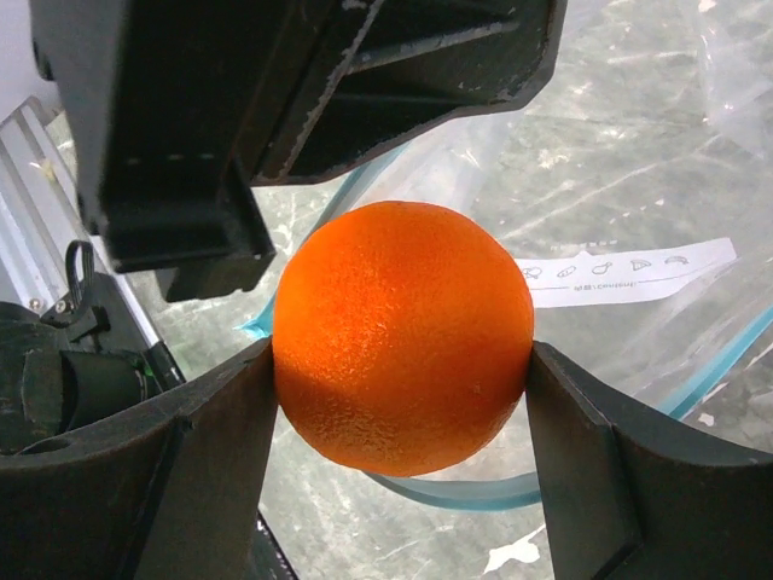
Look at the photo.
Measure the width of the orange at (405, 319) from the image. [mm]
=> 64 millimeters
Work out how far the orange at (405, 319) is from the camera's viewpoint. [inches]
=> 4.6 inches
